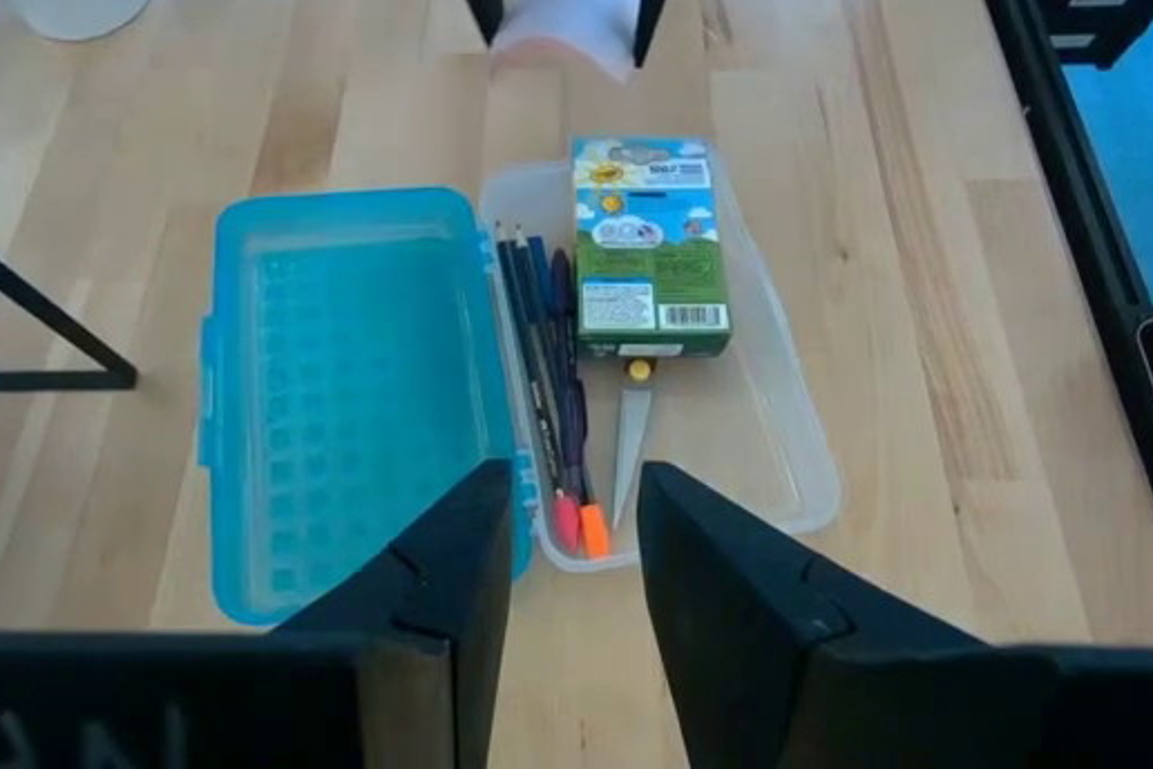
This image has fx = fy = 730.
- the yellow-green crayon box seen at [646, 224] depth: 14.3 inches
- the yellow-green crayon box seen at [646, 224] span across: 2.8 inches
